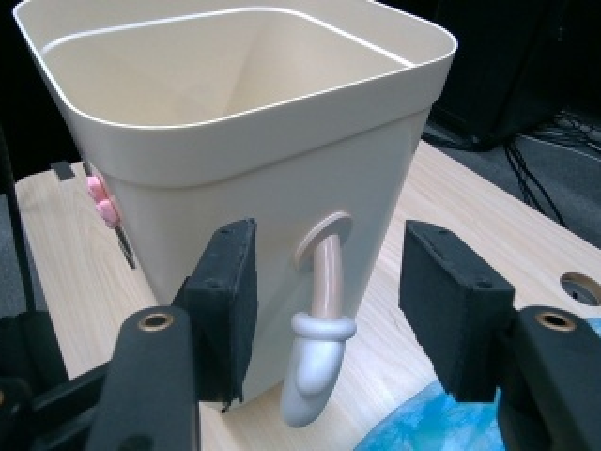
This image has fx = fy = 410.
Please report the distance between the lens and pixel (350,31). Roughly is fine.
Answer:
Maybe 24 cm.
Depth check: which is nearer the camera, pixel (369,418) or the small cream-and-white arm-shaped peg at (318,352)?
Answer:
Pretty sure it's the small cream-and-white arm-shaped peg at (318,352).
what's the gap in depth from pixel (34,416) to pixel (323,153)
Roughly is fine.
Answer:
Pixel (323,153) is 10 cm farther back.
I want to know how far pixel (369,418) is from the small cream-and-white arm-shaped peg at (318,352). Roughly is fine.
Answer:
22 cm or so.
Tell me how far into the scene pixel (382,269) sits, measured from the camera. Roughly is fine.
Answer:
It's about 48 cm away.
Can you tell how far pixel (372,233) is from the camera? Roughly is fine.
Answer:
Its depth is about 23 cm.
Is pixel (581,273) more distant from the camera than 21 cm? True or false?
Answer:
True.
